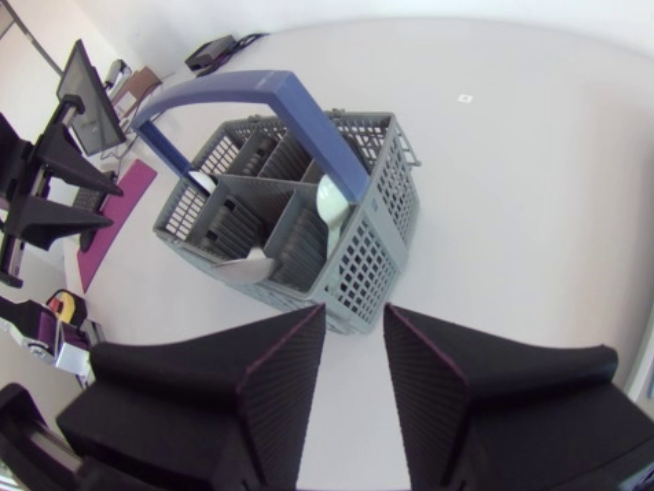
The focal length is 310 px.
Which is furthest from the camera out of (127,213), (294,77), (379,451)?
(127,213)

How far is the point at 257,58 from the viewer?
739mm

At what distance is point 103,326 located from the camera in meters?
0.482

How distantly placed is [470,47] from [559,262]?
0.388m

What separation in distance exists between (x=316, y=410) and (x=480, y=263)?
0.649 ft

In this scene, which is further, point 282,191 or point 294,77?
point 282,191

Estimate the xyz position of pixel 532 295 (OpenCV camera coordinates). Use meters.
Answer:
(0.169, 0.044, 0.218)

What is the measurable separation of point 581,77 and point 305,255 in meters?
0.442

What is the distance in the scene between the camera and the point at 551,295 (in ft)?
0.686

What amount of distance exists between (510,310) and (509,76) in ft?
1.079

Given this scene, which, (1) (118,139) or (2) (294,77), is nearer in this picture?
(2) (294,77)

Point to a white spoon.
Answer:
(331, 200)

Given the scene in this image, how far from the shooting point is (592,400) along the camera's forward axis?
31mm

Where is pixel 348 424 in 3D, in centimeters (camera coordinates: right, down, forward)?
(1.5, 15.4, 23.8)

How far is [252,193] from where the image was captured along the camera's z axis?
0.279 meters

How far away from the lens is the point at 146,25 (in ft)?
3.797

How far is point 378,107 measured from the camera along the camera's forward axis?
0.409m

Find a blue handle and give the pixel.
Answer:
(261,99)

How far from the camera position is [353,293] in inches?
8.58
